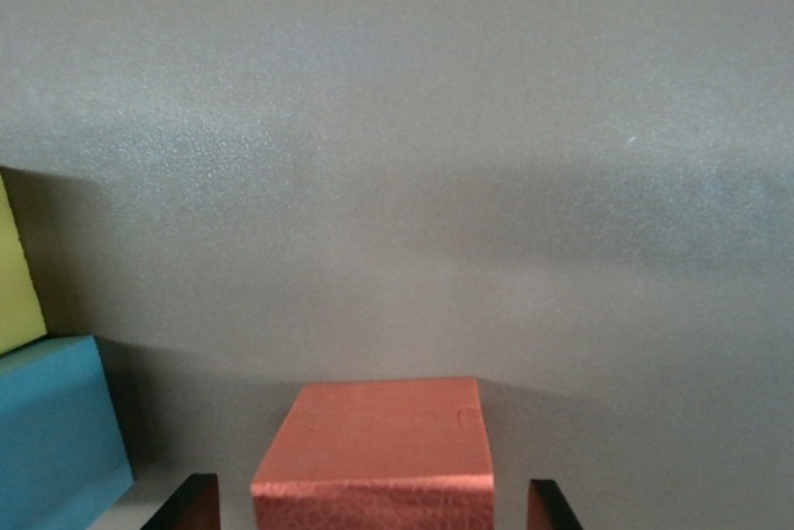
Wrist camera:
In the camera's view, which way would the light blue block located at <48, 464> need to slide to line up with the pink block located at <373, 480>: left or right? right
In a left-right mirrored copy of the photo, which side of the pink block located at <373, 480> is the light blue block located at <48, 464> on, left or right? right
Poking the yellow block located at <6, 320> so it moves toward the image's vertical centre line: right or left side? left
